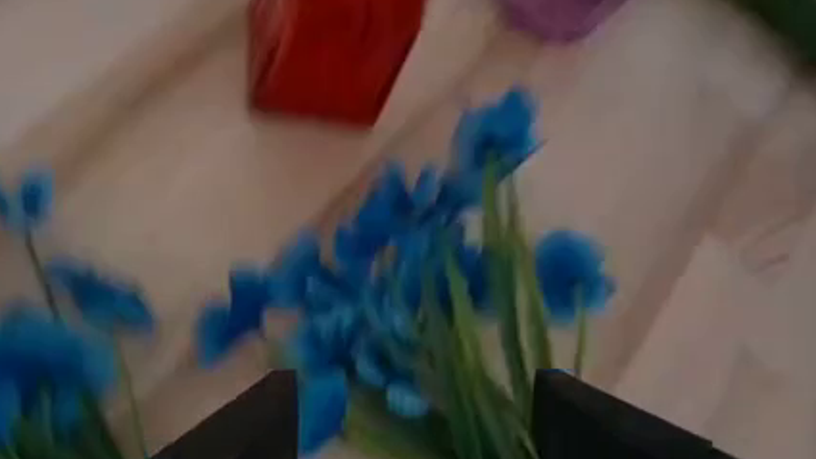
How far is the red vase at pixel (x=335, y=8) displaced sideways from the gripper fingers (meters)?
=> Left 0.020 meters
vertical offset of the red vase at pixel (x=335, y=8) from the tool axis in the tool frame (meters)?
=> Up 0.072 meters
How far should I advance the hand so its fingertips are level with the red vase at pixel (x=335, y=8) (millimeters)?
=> Approx. 119 millimeters
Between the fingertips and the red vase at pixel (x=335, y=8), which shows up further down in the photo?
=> The fingertips
